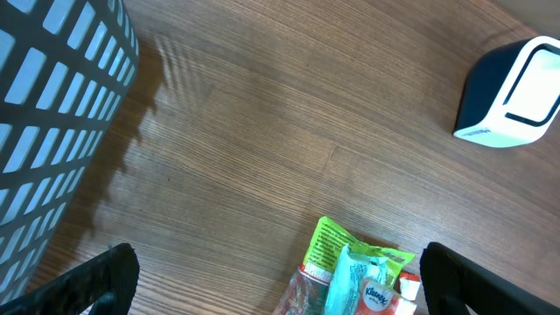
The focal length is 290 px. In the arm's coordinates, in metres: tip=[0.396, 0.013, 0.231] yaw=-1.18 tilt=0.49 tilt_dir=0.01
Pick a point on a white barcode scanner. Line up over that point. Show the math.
White barcode scanner: at (510, 101)
Spot straight below the gripper: (238, 185)
Offset right in the image ≈ 0.307 m
Offset up in the image ≈ 0.103 m
Image right, in the arm's axes = (cos(yaw), sin(yaw)) = (cos(-1.18), sin(-1.18)) = (0.381, -0.925)
Image up, in the arm's axes = (-sin(yaw), cos(yaw)) = (0.925, 0.381)
Move = offset right · image right + offset up · image up = 0.307 · (0.381, -0.925) + 0.103 · (0.925, 0.381) = (0.212, -0.245) m
New position = tip + move = (0.396, 0.013) + (0.212, -0.245) = (0.608, -0.232) m
Length of the move = √(0.212² + (-0.245)²) = 0.324 m
Lined up already (within 0.02 m)? 0.324 ≥ 0.02, so no
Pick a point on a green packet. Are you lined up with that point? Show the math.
Green packet: at (331, 237)
Spot straight below the gripper: (238, 185)
Offset right in the image ≈ 0.107 m
Offset up in the image ≈ -0.059 m
Image right, in the arm's axes = (cos(yaw), sin(yaw)) = (cos(-1.18), sin(-1.18)) = (0.381, -0.925)
Image up, in the arm's axes = (-sin(yaw), cos(yaw)) = (0.925, 0.381)
Move = offset right · image right + offset up · image up = 0.107 · (0.381, -0.925) + (-0.059) · (0.925, 0.381) = (-0.014, -0.121) m
New position = tip + move = (0.396, 0.013) + (-0.014, -0.121) = (0.382, -0.108) m
Length of the move = √((-0.014)² + (-0.121)²) = 0.122 m
Lined up (within 0.02 m)? 0.122 ≥ 0.02, so no
